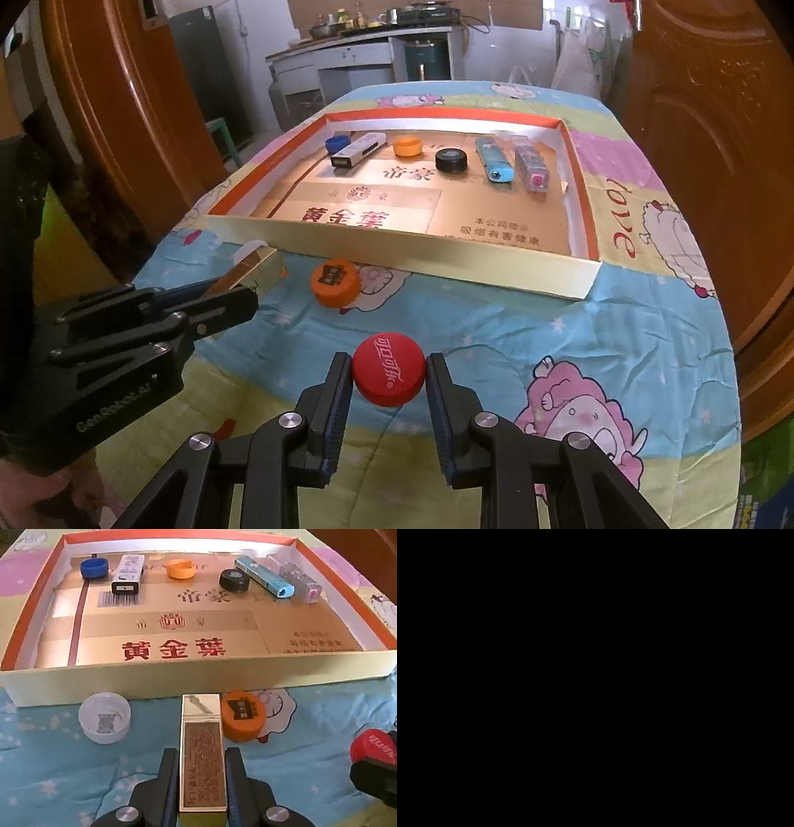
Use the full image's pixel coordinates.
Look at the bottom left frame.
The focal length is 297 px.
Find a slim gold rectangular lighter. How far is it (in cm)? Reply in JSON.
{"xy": [202, 758], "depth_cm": 11.3}
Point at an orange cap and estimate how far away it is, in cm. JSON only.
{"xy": [243, 715], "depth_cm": 17.1}
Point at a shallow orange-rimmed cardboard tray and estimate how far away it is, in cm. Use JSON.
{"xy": [207, 676], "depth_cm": 17.9}
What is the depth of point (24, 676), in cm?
14.7
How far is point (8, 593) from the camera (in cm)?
25.0
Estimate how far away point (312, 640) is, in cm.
24.8
